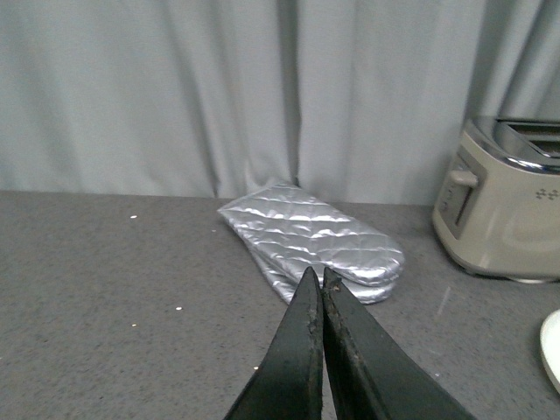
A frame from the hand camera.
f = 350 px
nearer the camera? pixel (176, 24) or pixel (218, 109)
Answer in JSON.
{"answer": "pixel (176, 24)"}
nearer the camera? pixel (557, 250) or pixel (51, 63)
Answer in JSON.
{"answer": "pixel (557, 250)"}
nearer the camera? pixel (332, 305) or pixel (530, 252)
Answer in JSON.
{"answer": "pixel (332, 305)"}
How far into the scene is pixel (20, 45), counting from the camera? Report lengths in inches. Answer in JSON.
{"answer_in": 19.9}
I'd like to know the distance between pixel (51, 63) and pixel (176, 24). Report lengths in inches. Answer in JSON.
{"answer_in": 8.0}
